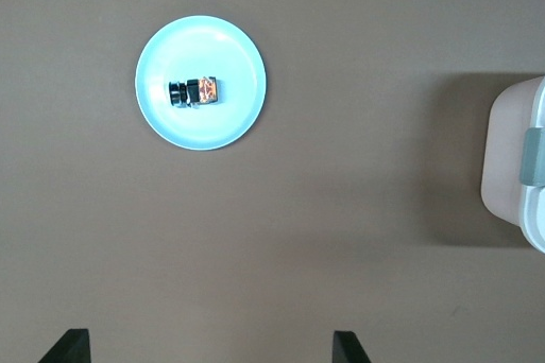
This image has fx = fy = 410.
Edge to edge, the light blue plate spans 18.5 cm.
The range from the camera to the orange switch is 57.8 cm.
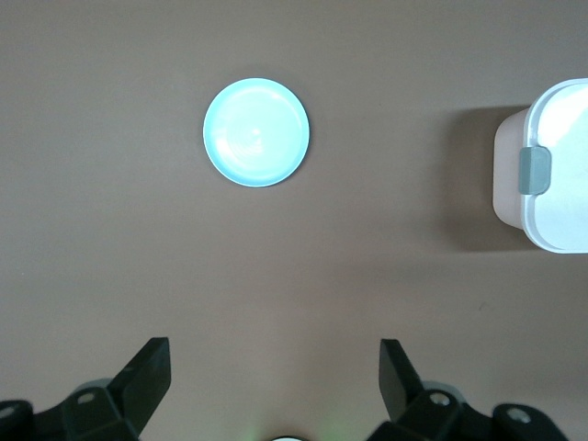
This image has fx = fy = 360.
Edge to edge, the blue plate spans 18.6 cm.
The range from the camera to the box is 48.3 cm.
